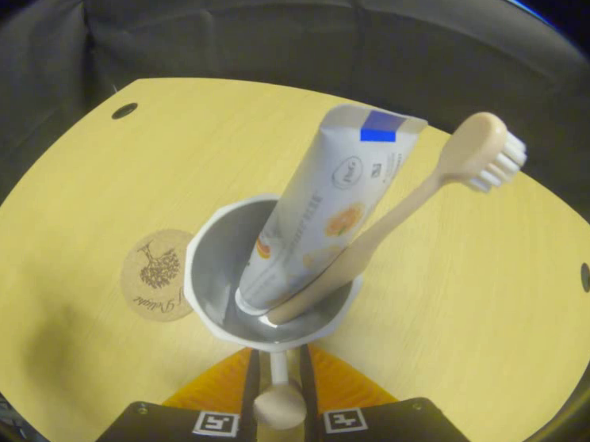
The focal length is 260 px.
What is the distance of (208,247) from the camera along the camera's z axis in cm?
12.9

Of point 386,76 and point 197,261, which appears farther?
point 386,76

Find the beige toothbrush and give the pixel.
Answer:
(480, 155)

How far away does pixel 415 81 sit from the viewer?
1.021ft

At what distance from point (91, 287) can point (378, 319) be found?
0.281 m

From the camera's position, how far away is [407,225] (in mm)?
235

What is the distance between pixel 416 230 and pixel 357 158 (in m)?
0.194

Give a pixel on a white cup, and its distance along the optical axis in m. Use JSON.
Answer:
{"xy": [209, 262], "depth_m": 0.133}

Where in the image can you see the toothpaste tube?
[333,196]

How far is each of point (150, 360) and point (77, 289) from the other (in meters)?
0.127

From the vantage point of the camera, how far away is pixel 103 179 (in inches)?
10.78

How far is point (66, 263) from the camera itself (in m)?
0.206

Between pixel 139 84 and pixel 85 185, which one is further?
pixel 139 84

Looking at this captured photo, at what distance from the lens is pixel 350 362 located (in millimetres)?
166

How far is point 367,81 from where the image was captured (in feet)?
1.149

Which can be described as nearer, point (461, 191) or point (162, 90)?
point (461, 191)

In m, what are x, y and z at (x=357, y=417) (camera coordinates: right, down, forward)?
(0.023, 0.075, 0.060)

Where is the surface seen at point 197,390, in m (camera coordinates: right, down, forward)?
(-0.042, 0.084, 0.081)

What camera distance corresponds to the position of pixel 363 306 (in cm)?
19.2

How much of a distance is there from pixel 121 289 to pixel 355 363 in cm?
22.3
